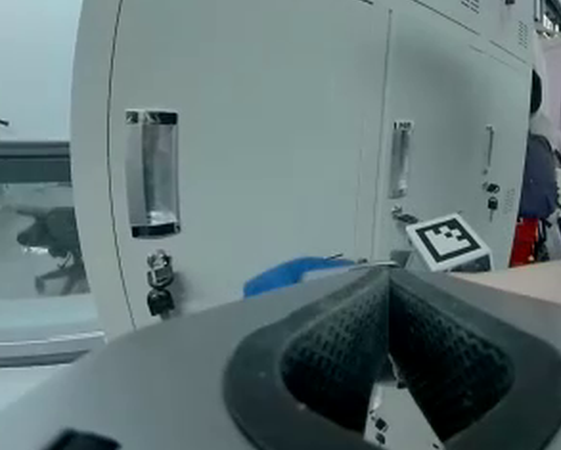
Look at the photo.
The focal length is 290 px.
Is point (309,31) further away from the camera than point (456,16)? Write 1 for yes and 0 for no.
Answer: 0
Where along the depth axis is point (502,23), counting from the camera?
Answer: 0.377 meters
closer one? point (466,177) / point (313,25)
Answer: Point (313,25)
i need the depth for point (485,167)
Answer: 0.486 meters
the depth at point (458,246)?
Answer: 0.242 meters
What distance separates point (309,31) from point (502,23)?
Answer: 0.496 meters
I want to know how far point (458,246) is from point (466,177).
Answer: 0.301 meters
